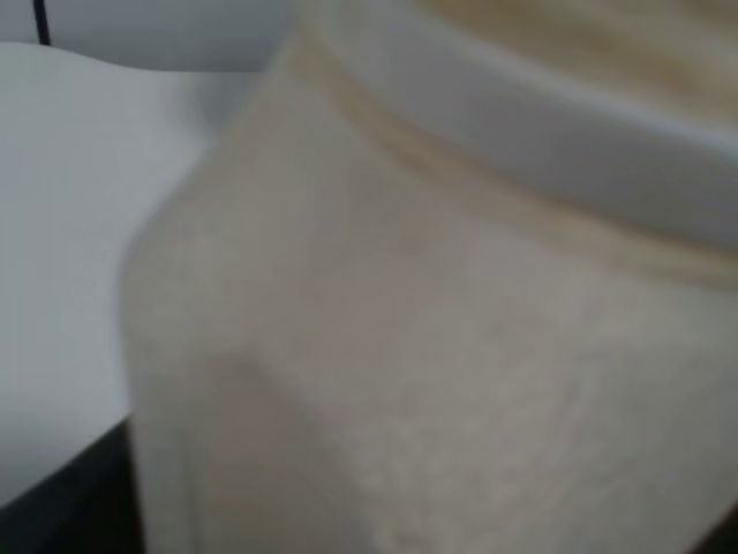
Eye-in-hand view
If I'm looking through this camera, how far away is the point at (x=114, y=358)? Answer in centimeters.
19.9 centimeters

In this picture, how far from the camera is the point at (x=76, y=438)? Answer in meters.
0.176 meters

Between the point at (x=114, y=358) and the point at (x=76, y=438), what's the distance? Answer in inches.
1.1 inches

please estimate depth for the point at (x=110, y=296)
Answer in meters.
0.216 meters

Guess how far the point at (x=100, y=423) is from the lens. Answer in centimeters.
18.1 centimeters

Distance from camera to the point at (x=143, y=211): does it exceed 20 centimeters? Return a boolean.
True

